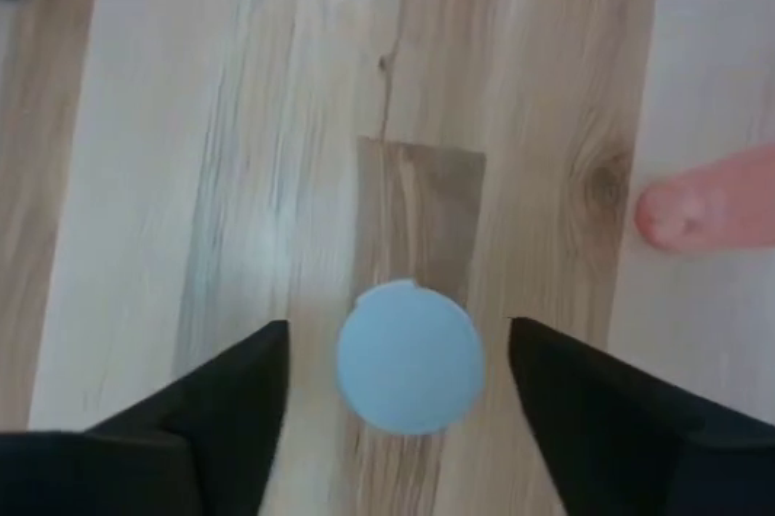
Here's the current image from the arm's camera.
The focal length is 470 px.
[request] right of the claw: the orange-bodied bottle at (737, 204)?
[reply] yes
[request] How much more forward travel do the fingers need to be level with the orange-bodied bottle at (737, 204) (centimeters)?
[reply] 0.6 cm
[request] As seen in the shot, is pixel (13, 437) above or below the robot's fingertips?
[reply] below
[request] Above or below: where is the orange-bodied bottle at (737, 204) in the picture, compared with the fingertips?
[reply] above
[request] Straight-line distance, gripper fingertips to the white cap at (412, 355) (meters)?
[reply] 0.028 m
